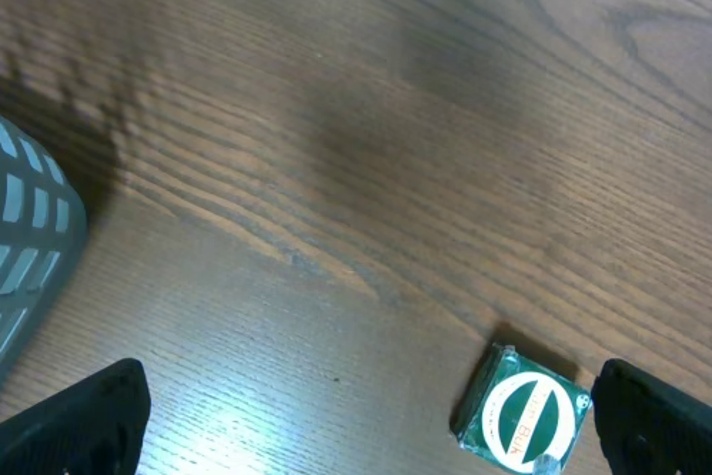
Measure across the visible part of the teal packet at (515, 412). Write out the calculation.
Physical size: about 6.7 cm
Edges: (468, 387), (574, 443)
Size in the image = sqrt((574 - 468)^2 + (443 - 387)^2) = 120 px
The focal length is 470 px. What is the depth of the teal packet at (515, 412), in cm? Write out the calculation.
Distance from the camera = focal length * physical size / size in the image = 470 * 6.7 / 120 = 26.2 cm
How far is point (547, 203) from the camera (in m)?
0.31
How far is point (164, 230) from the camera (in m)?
0.29
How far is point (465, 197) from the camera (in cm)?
30.9
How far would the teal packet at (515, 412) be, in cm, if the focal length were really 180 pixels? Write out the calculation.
Distance from the camera = focal length * physical size / size in the image = 180 * 6.7 / 120 = 10.1 cm
